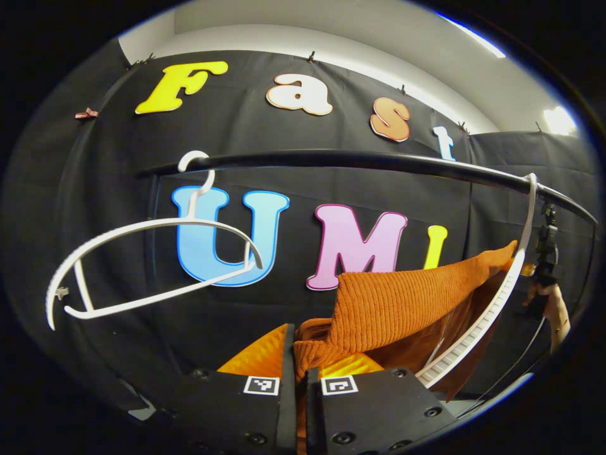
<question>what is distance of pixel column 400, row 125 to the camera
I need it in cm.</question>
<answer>approx. 69.2 centimetres</answer>
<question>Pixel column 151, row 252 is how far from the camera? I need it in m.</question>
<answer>approx. 0.252 metres</answer>
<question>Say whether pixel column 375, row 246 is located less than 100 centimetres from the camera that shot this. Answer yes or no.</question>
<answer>yes</answer>
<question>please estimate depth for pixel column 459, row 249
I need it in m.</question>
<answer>approx. 0.800 metres</answer>
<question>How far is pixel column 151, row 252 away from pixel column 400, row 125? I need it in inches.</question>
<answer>approx. 37.9 inches</answer>
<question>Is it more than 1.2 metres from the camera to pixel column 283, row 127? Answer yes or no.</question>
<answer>no</answer>
